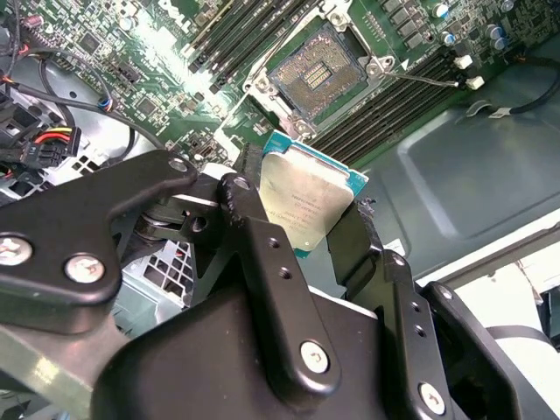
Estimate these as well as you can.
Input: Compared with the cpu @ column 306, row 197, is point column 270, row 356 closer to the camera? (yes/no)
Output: yes
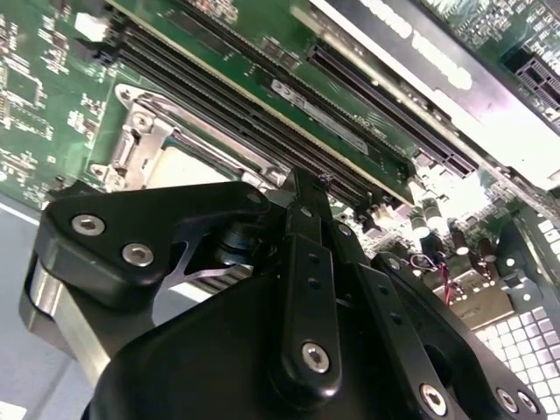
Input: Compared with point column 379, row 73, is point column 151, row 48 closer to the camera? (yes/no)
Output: no
